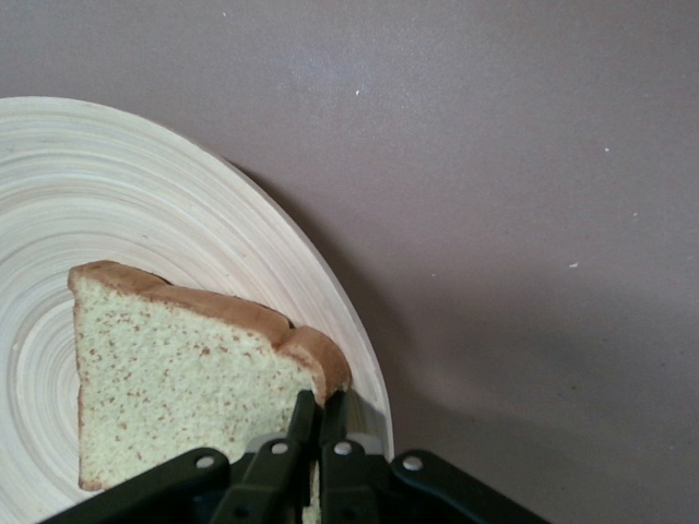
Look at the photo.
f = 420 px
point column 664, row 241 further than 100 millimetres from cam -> Yes.
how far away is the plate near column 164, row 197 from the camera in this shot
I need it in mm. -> 171 millimetres.
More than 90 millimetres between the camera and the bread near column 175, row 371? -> Yes.
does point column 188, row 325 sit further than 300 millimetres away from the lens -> No.
